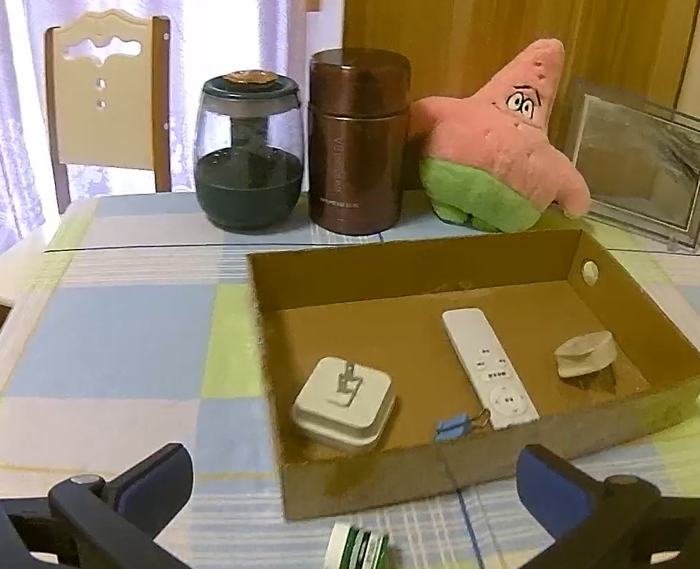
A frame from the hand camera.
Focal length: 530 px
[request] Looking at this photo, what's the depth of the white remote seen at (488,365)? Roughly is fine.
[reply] 16 inches
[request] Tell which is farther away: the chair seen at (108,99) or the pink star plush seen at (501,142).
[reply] the chair
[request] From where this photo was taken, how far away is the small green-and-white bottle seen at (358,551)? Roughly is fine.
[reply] 10 inches
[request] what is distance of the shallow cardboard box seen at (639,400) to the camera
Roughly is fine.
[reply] 13 inches
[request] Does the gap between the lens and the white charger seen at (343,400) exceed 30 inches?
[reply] no
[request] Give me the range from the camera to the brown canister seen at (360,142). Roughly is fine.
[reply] 21 inches
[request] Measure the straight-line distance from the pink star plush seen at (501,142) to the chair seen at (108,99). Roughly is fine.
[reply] 38 inches
